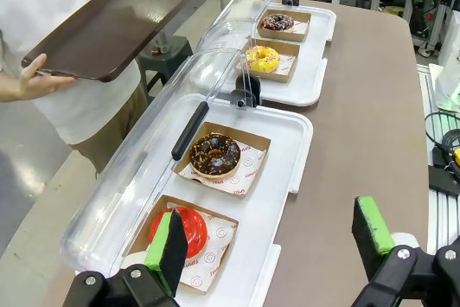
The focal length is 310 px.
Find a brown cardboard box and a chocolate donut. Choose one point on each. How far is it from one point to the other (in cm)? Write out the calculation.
Brown cardboard box: pixel (255, 141), depth ≈ 59.3 cm
Chocolate donut: pixel (215, 154), depth ≈ 56.3 cm
Difference in the image plane ≈ 7.6 cm
Depth difference = 59.3 - 56.3 = 3.0 cm
Straight-line distance = sqrt(difference in the image plane^2 + depth difference^2) = sqrt(7.6^2 + 3.0^2) = 8.2 cm
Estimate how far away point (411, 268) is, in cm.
8.4
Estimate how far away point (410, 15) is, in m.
2.180
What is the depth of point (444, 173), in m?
0.676
